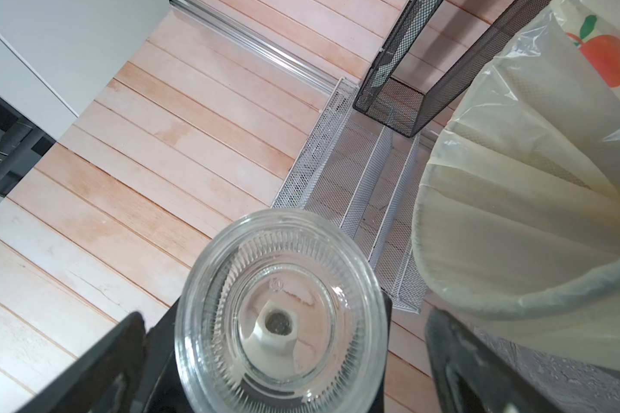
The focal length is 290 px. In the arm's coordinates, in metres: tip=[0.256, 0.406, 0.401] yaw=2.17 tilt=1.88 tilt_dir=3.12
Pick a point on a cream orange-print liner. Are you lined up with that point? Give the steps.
Cream orange-print liner: at (542, 200)
Going straight down, the gripper lands at: (376, 384)
Gap right in the picture ≈ 0.176 m
Gap up in the picture ≈ 0.186 m
Picture right, in the arm's axes = (cos(yaw), sin(yaw)) = (cos(2.17), sin(2.17)) = (-0.564, 0.826)
Picture up, in the arm's axes = (-sin(yaw), cos(yaw)) = (-0.826, -0.564)
Move = gap right × picture right + gap up × picture up = 0.176 × (-0.564, 0.826) + 0.186 × (-0.826, -0.564) = (-0.253, 0.040) m
New position = tip + move = (0.256, 0.406) + (-0.253, 0.040) = (0.003, 0.446) m
Distance to move = √((-0.253)² + 0.040²) = 0.256 m
Lined up (within 0.02 m)? 0.256 ≥ 0.02, so no
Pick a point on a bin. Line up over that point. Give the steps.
Bin: at (499, 303)
Going straight down, the gripper lands at: (376, 384)
Gap right in the picture ≈ 0.049 m
Gap up in the picture ≈ 0.060 m
Picture right, in the arm's axes = (cos(yaw), sin(yaw)) = (cos(2.17), sin(2.17)) = (-0.564, 0.826)
Picture up, in the arm's axes = (-sin(yaw), cos(yaw)) = (-0.826, -0.564)
Move = gap right × picture right + gap up × picture up = 0.049 × (-0.564, 0.826) + 0.060 × (-0.826, -0.564) = (-0.077, 0.007) m
New position = tip + move = (0.256, 0.406) + (-0.077, 0.007) = (0.179, 0.413) m
Distance to move = √((-0.077)² + 0.007²) = 0.077 m
Already lined up (within 0.02 m)? 0.077 ≥ 0.02, so no
